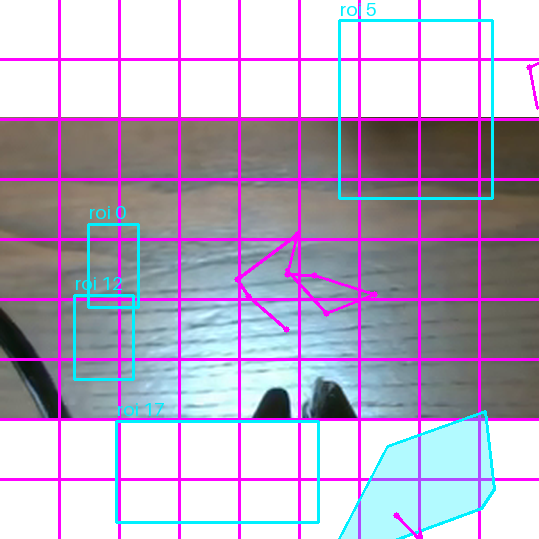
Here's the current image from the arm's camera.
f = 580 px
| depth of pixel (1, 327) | 7.2 inches |
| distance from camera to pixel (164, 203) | 6.3 inches |
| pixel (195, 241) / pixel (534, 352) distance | 3.8 inches |
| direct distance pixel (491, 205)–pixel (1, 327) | 5.8 inches |
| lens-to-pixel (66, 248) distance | 6.7 inches |
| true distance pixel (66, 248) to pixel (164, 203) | 1.3 inches |
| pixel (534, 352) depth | 6.1 inches |
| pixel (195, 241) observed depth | 6.4 inches |
